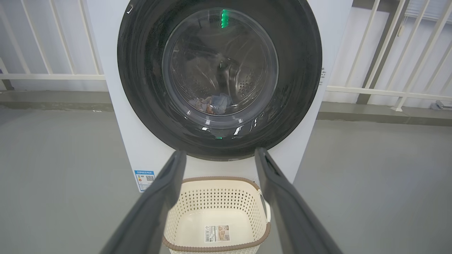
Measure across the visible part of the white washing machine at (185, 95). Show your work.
True size ~ 57.7 cm
Edge pixels: (110, 95), (322, 95)
Size in the image = 322 - 110 = 212 px
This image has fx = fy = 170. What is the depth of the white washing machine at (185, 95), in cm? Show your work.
Depth = focal length * true size / size in the image = 170 * 57.7 / 212 = 46.3 cm
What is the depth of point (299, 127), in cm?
51.9
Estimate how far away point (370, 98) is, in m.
1.46
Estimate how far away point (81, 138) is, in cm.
93.7
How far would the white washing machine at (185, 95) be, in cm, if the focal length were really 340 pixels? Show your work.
Depth = focal length * true size / size in the image = 340 * 57.7 / 212 = 92.5 cm
